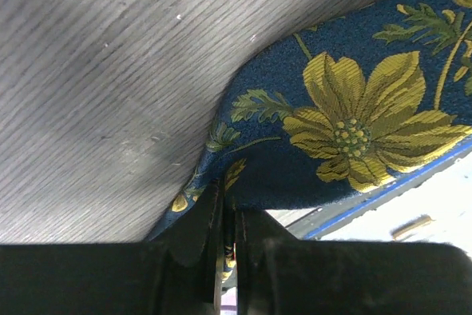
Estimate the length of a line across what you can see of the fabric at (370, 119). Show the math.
Physical size ≈ 4.7 cm
Opposite edges: (329, 21), (395, 178)
Size in pixels = √((395 - 329)² + (178 - 21)²) = 170 px
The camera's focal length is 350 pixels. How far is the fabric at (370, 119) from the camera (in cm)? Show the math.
Distance from the camera = focal length · physical size / size in pixels = 350 · 4.7 / 170 = 9.7 cm
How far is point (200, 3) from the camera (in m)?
0.08
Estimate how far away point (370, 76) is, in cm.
9.3
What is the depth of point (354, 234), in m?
0.45
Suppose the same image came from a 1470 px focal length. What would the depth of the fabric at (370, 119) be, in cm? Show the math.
Distance from the camera = focal length · physical size / size in pixels = 1470 · 4.7 / 170 = 40.6 cm
